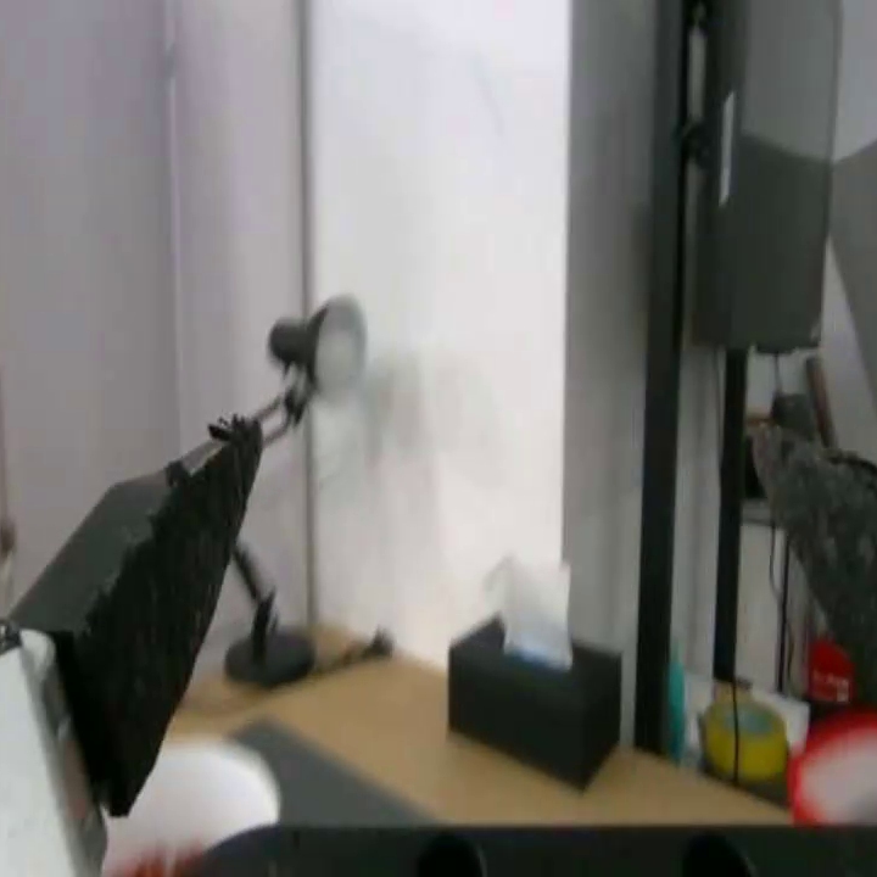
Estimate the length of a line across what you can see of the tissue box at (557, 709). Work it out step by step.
Physical size ≈ 22.8 cm
Endpoints: (449, 679), (617, 726)
Apparent size = √((617 − 449)² + (726 − 679)²) = 174 px
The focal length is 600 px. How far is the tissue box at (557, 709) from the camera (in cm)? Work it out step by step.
Distance from the camera = focal length × physical size ÷ apparent size = 600 × 22.8 ÷ 174 = 78.6 cm
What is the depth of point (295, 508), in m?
1.142
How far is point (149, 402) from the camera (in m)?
1.212
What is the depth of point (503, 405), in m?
0.893
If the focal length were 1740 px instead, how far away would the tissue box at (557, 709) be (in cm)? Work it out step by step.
Distance from the camera = focal length × physical size ÷ apparent size = 1740 × 22.8 ÷ 174 = 228.0 cm
